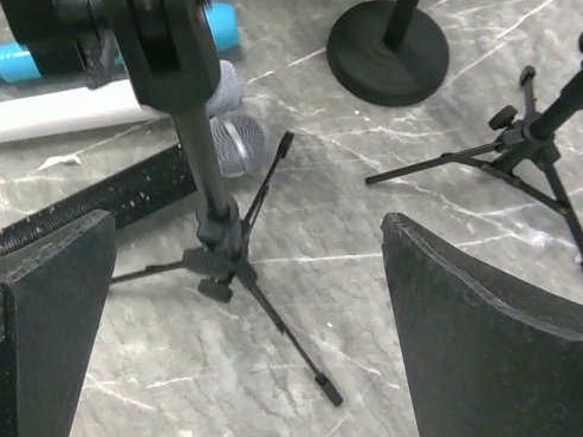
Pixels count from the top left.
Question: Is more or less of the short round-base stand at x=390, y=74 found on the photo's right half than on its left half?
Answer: more

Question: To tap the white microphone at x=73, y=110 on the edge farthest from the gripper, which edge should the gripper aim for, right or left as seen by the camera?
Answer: left

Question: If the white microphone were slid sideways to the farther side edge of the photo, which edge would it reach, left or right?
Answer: right

